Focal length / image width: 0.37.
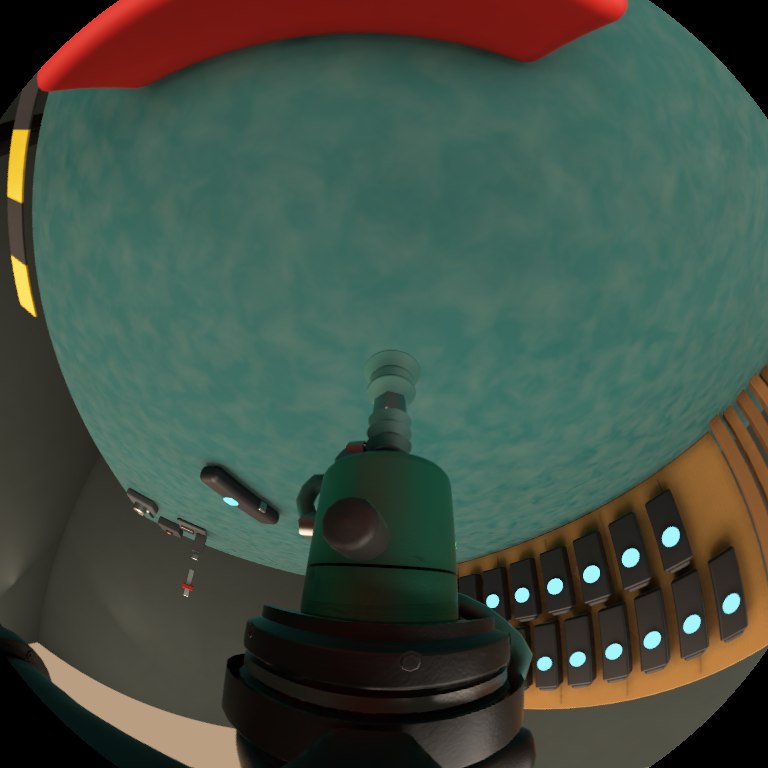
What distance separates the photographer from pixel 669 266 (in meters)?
0.17

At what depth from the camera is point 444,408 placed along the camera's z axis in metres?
0.32

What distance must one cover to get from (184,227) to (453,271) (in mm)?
242

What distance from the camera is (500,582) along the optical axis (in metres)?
0.71

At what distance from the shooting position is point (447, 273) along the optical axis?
21.3cm

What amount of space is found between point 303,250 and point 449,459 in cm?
33.5

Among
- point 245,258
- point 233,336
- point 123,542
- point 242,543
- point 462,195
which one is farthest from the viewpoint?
point 123,542

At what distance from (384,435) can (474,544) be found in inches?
34.06

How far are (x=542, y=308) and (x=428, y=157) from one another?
0.16m

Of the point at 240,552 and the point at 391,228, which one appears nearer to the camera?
the point at 391,228

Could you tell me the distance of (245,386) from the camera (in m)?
0.31

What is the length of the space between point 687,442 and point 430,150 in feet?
2.71

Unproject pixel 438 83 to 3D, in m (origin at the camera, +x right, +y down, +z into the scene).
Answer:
(0.037, -0.203, 0.109)

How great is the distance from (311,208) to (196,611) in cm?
294.2

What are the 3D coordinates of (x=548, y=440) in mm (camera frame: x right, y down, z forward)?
(245, 84, 364)

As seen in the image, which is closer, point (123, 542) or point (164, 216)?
point (164, 216)

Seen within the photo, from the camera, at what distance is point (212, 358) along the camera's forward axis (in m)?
0.28

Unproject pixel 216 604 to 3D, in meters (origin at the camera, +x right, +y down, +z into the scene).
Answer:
(-1.489, 1.960, 1.635)

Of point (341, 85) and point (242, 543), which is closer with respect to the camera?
point (341, 85)

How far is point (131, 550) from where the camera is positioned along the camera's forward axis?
1.45m

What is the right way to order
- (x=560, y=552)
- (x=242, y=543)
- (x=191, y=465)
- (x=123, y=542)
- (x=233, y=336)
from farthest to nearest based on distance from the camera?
(x=123, y=542)
(x=242, y=543)
(x=560, y=552)
(x=191, y=465)
(x=233, y=336)

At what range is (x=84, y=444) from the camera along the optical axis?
4.616 feet

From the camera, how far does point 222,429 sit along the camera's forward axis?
1.237ft
